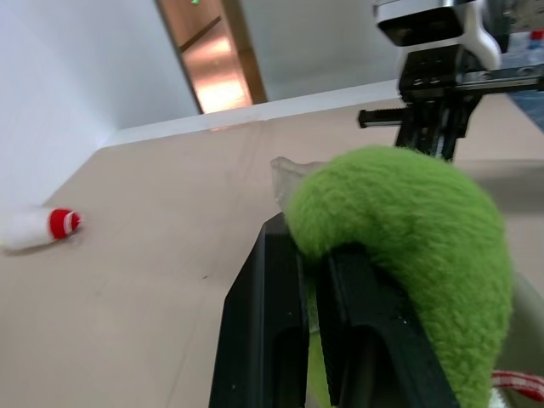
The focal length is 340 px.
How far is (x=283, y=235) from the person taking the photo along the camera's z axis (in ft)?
0.23

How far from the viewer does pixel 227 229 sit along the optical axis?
409mm

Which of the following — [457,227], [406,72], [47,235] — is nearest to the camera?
[457,227]

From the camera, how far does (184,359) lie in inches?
11.24

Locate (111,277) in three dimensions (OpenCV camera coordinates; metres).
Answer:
(-0.194, 0.090, 0.392)

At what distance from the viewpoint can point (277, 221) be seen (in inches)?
3.07

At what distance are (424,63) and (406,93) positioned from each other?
20mm

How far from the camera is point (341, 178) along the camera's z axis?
0.224ft

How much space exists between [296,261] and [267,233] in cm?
1.1

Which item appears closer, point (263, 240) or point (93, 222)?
point (263, 240)

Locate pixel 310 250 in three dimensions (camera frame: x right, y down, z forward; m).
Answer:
(0.007, 0.010, 0.069)

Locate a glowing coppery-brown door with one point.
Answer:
[212,59]

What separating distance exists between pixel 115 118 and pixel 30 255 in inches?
17.55

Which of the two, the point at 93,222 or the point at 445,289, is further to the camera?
the point at 93,222

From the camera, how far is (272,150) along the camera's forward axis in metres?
0.54

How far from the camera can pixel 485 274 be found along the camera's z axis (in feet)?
0.20

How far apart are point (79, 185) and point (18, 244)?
18.8 cm

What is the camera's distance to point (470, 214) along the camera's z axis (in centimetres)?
6.3
